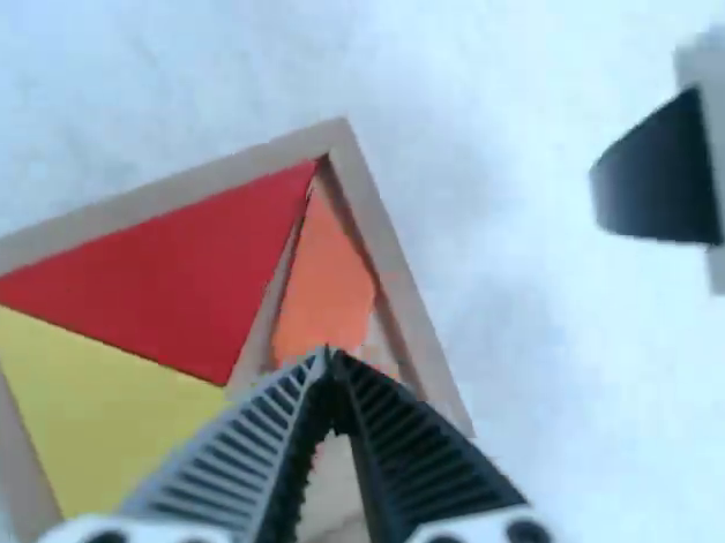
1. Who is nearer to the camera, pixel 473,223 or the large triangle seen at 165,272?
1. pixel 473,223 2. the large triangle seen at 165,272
2.
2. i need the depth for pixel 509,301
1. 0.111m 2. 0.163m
2.
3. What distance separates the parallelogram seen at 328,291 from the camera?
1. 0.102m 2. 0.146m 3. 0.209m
2.
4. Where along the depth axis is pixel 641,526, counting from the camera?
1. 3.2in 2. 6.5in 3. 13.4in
2.
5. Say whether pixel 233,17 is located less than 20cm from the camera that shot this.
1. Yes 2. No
1.
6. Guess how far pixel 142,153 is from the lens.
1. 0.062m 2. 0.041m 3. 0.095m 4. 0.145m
4.
